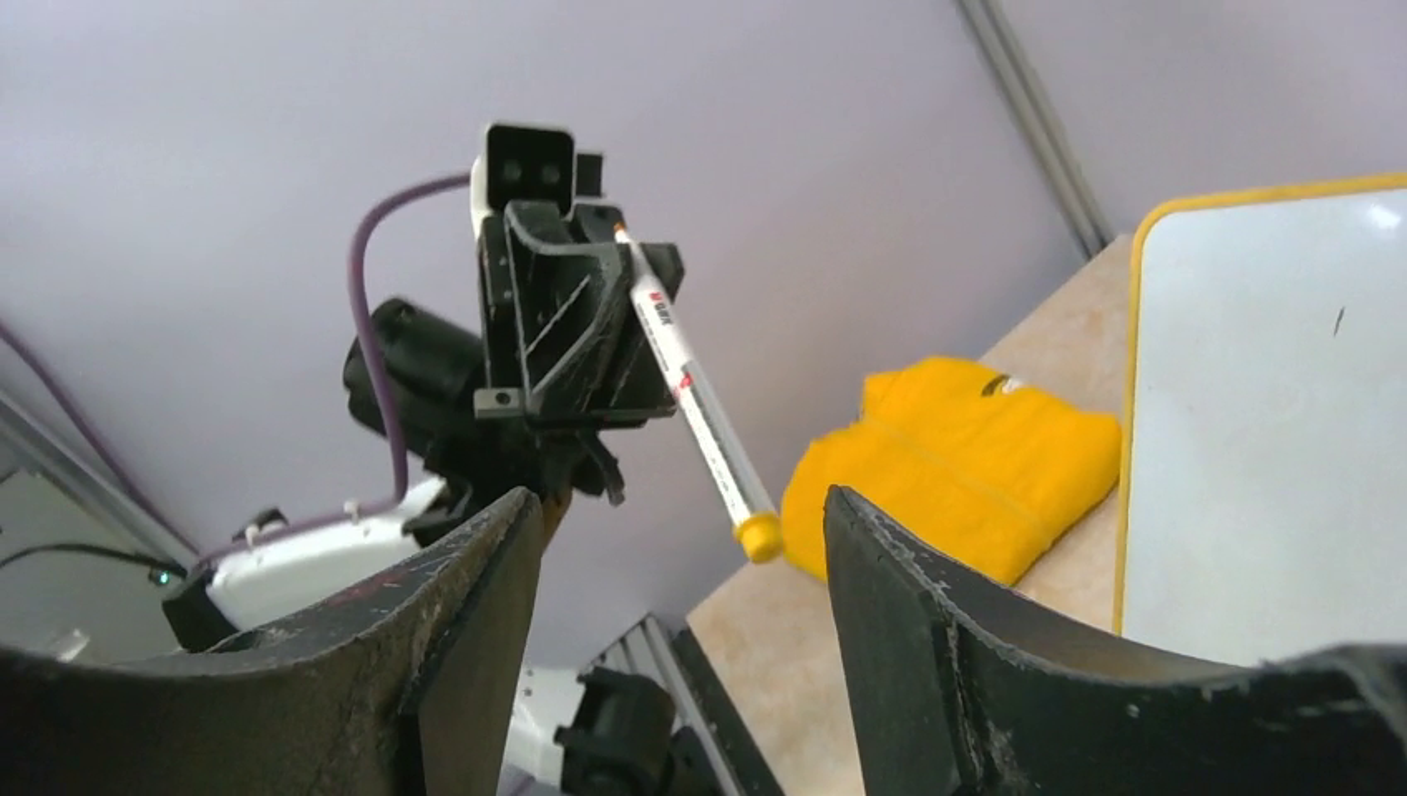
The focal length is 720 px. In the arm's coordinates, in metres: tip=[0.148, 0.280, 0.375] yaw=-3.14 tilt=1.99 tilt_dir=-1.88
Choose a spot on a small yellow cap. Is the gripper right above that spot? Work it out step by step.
Small yellow cap: at (759, 531)
Going straight down, the gripper lands at: (732, 563)
Error right in the image ≈ 0.008 m
Error up in the image ≈ 0.004 m
Image right, in the arm's axes = (cos(yaw), sin(yaw)) = (cos(-3.14), sin(-3.14)) = (-1.000, -0.002)
Image up, in the arm's axes = (-sin(yaw), cos(yaw)) = (0.002, -1.000)
Move = error right * image right + error up * image up = 0.008 * (-1.000, -0.002) + 0.004 * (0.002, -1.000) = (-0.008, -0.004) m
New position = tip + move = (0.148, 0.280) + (-0.008, -0.004) = (0.140, 0.276) m
Distance to move = sqrt((-0.008)^2 + (-0.004)^2) = 0.009 m
Lined up (within 0.02 m)? 0.009 < 0.02, so yes
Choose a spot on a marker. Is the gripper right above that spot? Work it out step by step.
Marker: at (720, 446)
Going straight down, the gripper lands at: (732, 563)
Error right in the image ≈ 0.008 m
Error up in the image ≈ 0.024 m
Image right, in the arm's axes = (cos(yaw), sin(yaw)) = (cos(-3.14), sin(-3.14)) = (-1.000, -0.002)
Image up, in the arm's axes = (-sin(yaw), cos(yaw)) = (0.002, -1.000)
Move = error right * image right + error up * image up = 0.008 * (-1.000, -0.002) + 0.024 * (0.002, -1.000) = (-0.008, -0.024) m
New position = tip + move = (0.148, 0.280) + (-0.008, -0.024) = (0.140, 0.256) m
Distance to move = sqrt((-0.008)^2 + (-0.024)^2) = 0.025 m
Lined up (within 0.02 m)? 0.025 >= 0.02, so no
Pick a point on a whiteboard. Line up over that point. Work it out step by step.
Whiteboard: at (1263, 551)
Going straight down, the gripper lands at: (732, 563)
Error right in the image ≈ 0.159 m
Error up in the image ≈ 0.151 m
Image right, in the arm's axes = (cos(yaw), sin(yaw)) = (cos(-3.14), sin(-3.14)) = (-1.000, -0.002)
Image up, in the arm's axes = (-sin(yaw), cos(yaw)) = (0.002, -1.000)
Move = error right * image right + error up * image up = 0.159 * (-1.000, -0.002) + 0.151 * (0.002, -1.000) = (-0.159, -0.151) m
New position = tip + move = (0.148, 0.280) + (-0.159, -0.151) = (-0.011, 0.129) m
Distance to move = sqrt((-0.159)^2 + (-0.151)^2) = 0.219 m
Already lined up (within 0.02 m)? 0.219 >= 0.02, so no
